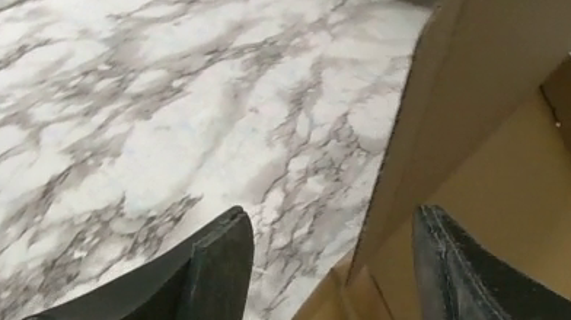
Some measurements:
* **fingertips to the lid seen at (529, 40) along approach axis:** 3.7 inches
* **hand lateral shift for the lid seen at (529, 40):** right 2.9 inches
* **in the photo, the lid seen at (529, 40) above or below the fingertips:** above
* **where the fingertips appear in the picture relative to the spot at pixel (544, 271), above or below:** above
